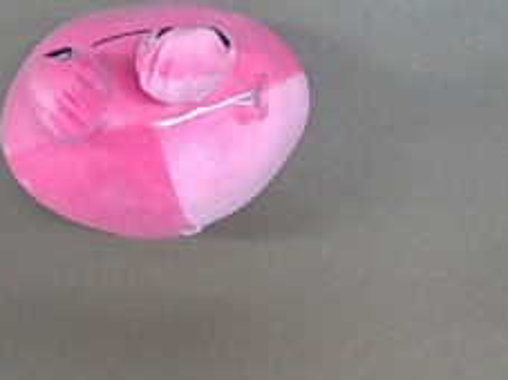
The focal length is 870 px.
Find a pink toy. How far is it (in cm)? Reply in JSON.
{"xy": [153, 117], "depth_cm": 46.7}
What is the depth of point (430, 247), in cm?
63.2
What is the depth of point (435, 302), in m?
0.638
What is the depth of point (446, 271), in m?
0.635
